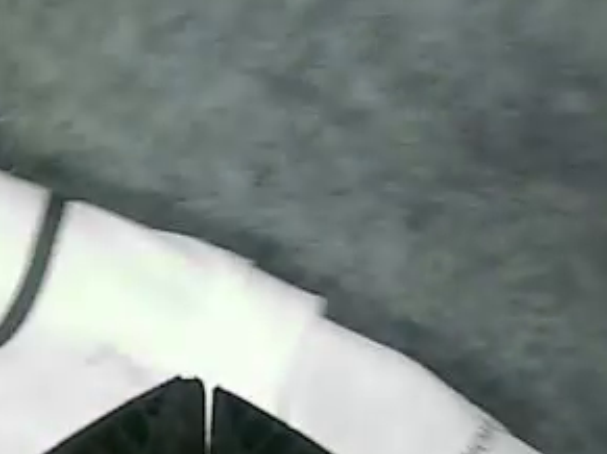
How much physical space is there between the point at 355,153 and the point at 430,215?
0.073 feet

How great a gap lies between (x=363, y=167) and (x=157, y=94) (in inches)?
1.88

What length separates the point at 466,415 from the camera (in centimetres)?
20.3

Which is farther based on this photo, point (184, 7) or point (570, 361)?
point (570, 361)

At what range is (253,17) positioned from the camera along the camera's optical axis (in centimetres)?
19.9

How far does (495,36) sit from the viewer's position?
0.674 ft

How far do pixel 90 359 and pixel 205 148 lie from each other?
0.168 feet

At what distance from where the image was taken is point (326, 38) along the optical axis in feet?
0.662

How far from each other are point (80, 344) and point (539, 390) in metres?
0.107

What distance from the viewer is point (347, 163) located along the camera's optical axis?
20.8 centimetres

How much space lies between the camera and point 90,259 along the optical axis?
0.194 meters

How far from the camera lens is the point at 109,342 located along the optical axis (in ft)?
0.639

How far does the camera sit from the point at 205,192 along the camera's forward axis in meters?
0.205

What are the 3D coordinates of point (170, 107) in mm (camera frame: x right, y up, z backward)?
(-29, 26, -201)

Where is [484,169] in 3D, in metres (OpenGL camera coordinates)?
(0.040, 0.013, -0.211)

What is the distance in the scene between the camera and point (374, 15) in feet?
0.663

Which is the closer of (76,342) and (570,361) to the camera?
(76,342)

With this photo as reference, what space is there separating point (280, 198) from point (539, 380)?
75 millimetres

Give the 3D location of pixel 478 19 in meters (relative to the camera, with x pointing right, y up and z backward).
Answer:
(0.037, 0.044, -0.205)

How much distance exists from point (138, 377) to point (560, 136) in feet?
0.349
